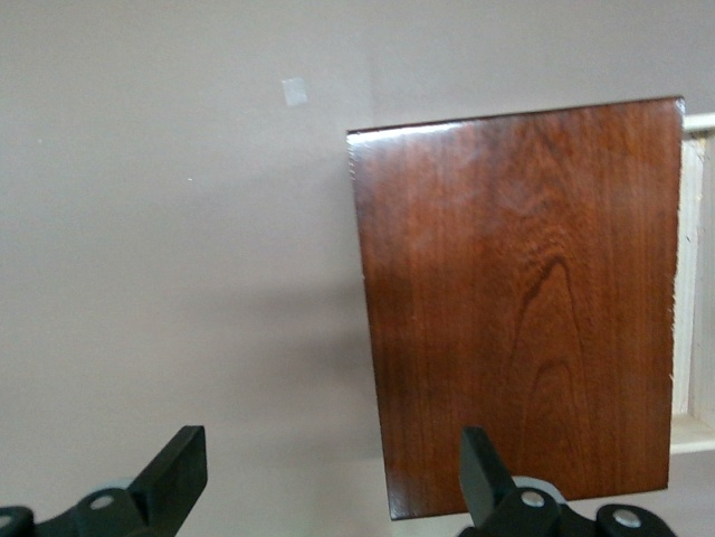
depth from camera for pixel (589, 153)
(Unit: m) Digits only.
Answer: 0.328
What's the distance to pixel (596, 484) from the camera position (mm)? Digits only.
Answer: 389
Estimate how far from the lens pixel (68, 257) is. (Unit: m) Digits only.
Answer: 0.545
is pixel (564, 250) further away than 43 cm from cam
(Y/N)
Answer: N
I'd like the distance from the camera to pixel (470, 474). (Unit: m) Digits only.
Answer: 0.134
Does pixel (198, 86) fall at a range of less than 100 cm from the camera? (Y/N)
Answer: Y
